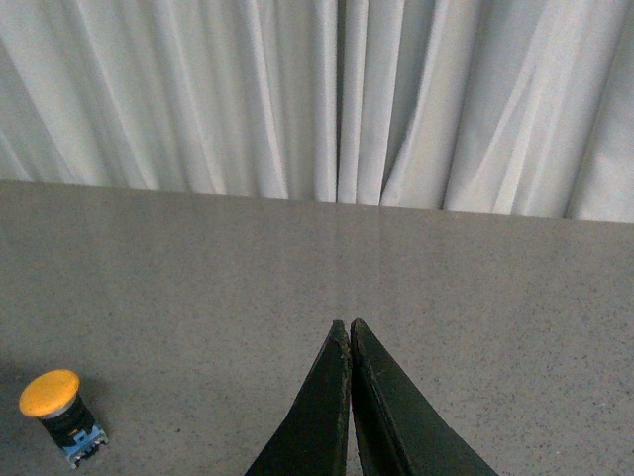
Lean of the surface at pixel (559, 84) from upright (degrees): 4
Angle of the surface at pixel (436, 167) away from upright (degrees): 6
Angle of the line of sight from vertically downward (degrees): 58
